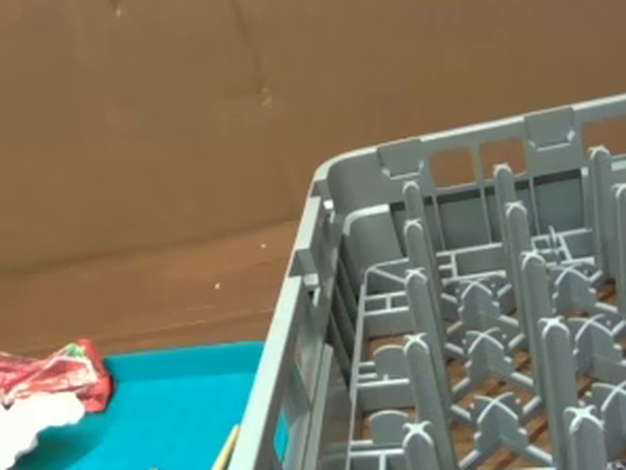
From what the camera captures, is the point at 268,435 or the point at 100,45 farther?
the point at 100,45

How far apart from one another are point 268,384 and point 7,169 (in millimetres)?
508

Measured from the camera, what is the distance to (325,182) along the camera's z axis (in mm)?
441

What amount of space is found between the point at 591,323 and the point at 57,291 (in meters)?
0.483

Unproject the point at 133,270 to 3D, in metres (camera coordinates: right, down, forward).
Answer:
(-0.170, 0.034, 0.638)

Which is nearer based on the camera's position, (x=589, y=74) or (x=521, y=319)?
(x=521, y=319)

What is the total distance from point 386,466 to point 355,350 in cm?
9.6

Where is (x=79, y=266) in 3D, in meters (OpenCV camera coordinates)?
(-0.240, 0.032, 0.685)

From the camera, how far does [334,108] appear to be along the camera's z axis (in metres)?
0.592

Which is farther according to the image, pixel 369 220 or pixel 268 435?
pixel 369 220

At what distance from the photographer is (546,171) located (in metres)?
0.449

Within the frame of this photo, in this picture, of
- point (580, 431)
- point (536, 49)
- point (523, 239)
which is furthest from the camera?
point (536, 49)

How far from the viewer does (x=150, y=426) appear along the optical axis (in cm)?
41.1

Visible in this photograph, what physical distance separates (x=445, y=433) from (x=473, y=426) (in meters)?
0.052

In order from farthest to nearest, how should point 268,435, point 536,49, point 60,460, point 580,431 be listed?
1. point 536,49
2. point 60,460
3. point 268,435
4. point 580,431

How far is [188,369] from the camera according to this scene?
1.472 feet

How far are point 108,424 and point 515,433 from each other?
250mm

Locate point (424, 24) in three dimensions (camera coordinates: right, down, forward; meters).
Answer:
(0.087, -0.166, 0.549)

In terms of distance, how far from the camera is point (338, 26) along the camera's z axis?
55.8 centimetres

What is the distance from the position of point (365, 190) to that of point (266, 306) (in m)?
0.119

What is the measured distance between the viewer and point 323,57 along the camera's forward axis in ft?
1.877

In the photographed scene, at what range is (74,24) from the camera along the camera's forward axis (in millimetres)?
583

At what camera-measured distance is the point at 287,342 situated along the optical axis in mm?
288
